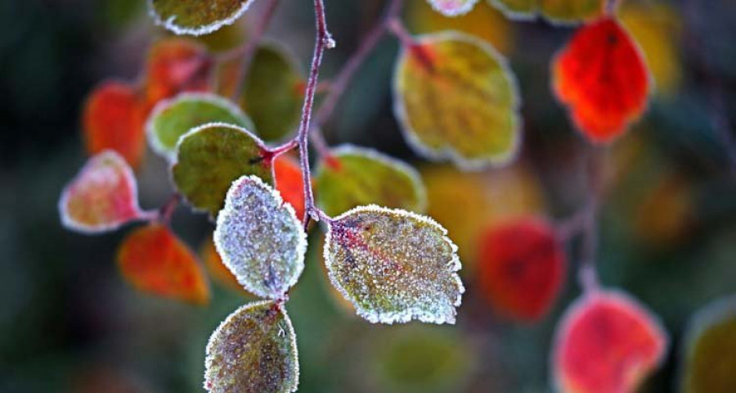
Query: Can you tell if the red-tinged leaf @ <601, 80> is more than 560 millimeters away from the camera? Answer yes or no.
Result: No
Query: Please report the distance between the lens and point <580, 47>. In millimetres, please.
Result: Approx. 261 millimeters
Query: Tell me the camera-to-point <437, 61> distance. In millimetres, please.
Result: Approx. 275 millimeters
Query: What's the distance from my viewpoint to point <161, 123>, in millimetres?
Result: Approx. 254 millimeters
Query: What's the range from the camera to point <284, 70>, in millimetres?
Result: Approx. 278 millimeters
